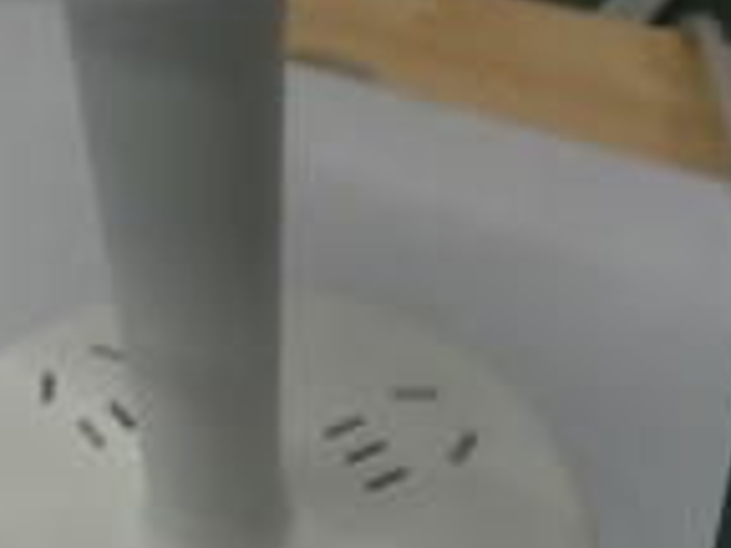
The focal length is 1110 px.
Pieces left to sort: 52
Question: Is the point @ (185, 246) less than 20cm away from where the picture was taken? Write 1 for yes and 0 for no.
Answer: 1

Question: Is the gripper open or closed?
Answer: Can't tell from this photo.

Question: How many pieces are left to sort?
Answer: 52 pieces

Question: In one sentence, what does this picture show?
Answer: It shows a blurry close view of a pale grey column over a round, whitish surface dotted with short dark bars, with some light wood behind.

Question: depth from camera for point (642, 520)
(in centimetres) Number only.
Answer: 21.9

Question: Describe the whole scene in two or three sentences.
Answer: A thick grey-white column stands in front of a pale, round surface with small dark bar-shaped marks or pieces scattered on both sides of it. Around the round surface is a plain whitish area, and a light wooden surface shows at the top right. The image is quite blurry.

